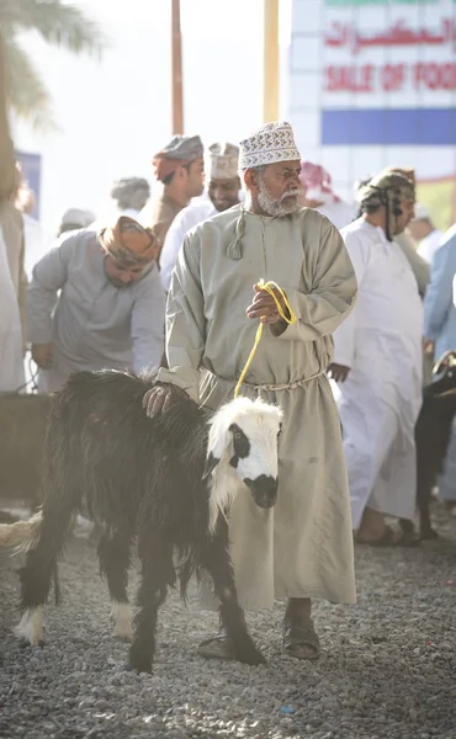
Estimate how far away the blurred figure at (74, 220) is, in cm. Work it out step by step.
Opposite edges: (58, 229), (95, 217)
Real span ≈ 32.1 cm
Apparent span = √((95 - 58)² + (229 - 217)²) = 39 px
Focal length ≈ 2670 px
Distance from the camera = focal length · real span / apparent span = 2670 · 32.1 / 39 = 2197.6 cm
